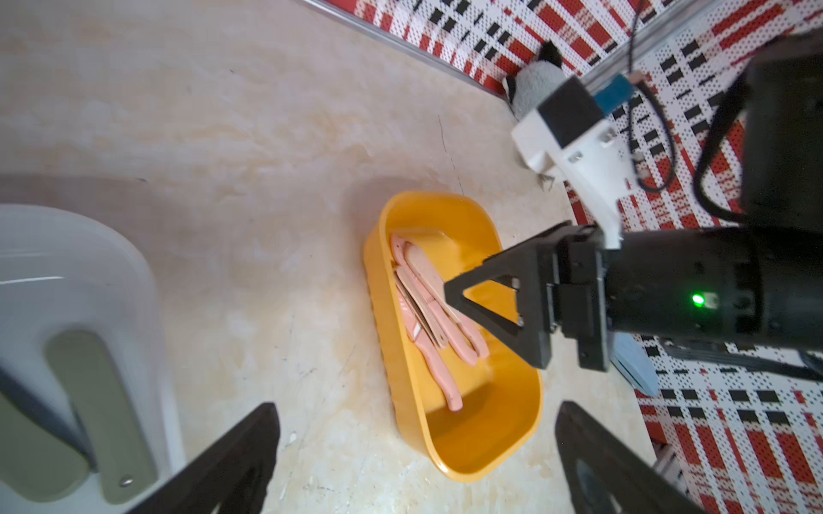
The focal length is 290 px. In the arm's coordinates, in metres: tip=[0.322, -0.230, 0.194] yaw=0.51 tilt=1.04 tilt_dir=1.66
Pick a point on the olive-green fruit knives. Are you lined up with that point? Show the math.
Olive-green fruit knives: at (97, 401)
Where the gripper would land if lowered straight down: (288, 405)
Error right in the image ~ -0.109 m
Error up in the image ~ 0.005 m
Image right, in the arm's axes = (cos(yaw), sin(yaw)) = (cos(0.51), sin(0.51)) = (0.873, 0.488)
Image up, in the arm's axes = (-sin(yaw), cos(yaw)) = (-0.488, 0.873)
Move = error right * image right + error up * image up = -0.109 * (0.873, 0.488) + 0.005 * (-0.488, 0.873) = (-0.098, -0.049) m
Goal = tip + move = (0.322, -0.230) + (-0.098, -0.049) = (0.224, -0.279) m
Distance to move = sqrt((-0.098)**2 + (-0.049)**2) = 0.110 m
Lined up (within 0.02 m)? 0.110 >= 0.02, so no
